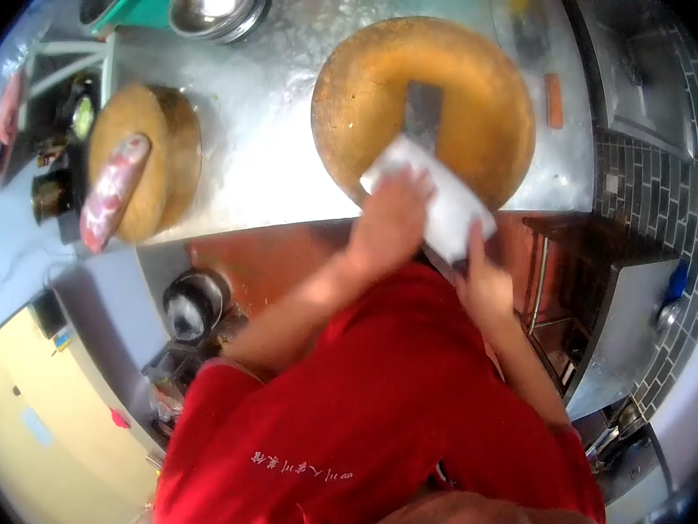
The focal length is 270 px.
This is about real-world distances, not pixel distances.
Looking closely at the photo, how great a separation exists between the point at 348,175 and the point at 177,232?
1.595 feet

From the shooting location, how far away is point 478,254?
1.216 ft

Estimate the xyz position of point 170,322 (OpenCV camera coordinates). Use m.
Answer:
(-1.085, 0.359, 1.347)

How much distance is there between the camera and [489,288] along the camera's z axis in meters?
0.362

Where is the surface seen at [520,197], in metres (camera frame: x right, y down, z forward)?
(0.335, -0.130, 0.441)

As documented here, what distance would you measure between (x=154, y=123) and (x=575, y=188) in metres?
0.886

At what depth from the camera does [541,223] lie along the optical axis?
1.159 metres

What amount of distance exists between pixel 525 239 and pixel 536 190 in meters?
1.073

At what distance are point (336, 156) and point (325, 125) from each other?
54 millimetres

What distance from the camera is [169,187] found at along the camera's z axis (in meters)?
0.448

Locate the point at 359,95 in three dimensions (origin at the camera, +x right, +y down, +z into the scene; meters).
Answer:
(0.016, -0.256, 0.356)

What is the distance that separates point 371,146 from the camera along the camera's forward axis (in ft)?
1.268

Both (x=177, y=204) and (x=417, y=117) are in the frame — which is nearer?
(x=417, y=117)

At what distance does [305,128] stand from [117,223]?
0.516m

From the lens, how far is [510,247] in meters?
1.370

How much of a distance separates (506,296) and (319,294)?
0.930 ft

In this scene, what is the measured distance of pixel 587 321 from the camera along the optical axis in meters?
1.101

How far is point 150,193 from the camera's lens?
0.448 meters

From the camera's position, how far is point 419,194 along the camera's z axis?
365mm
